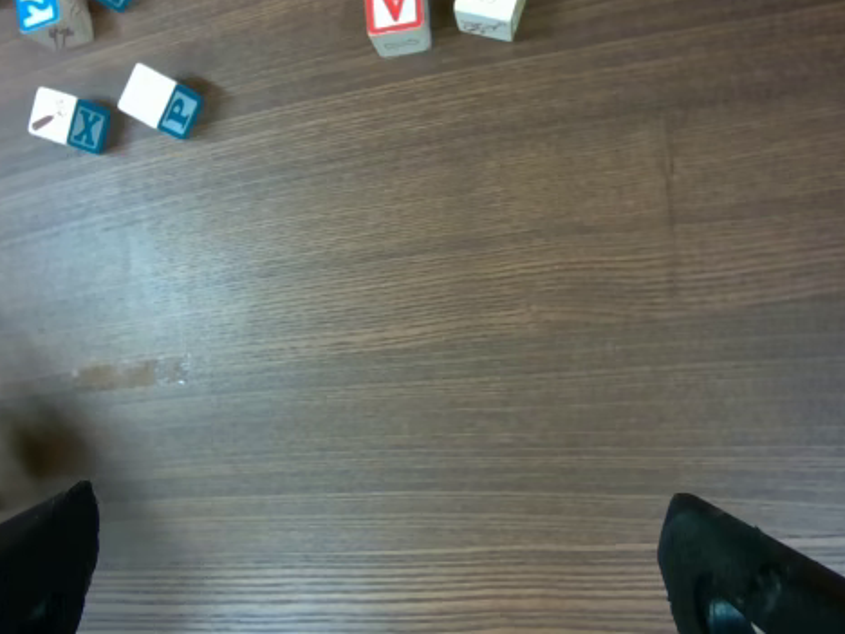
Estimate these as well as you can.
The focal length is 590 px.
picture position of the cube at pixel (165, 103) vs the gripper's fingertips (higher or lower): higher
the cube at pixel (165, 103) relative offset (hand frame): left by 12.6 centimeters, then up by 3.8 centimeters, then forward by 28.5 centimeters
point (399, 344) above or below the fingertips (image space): above
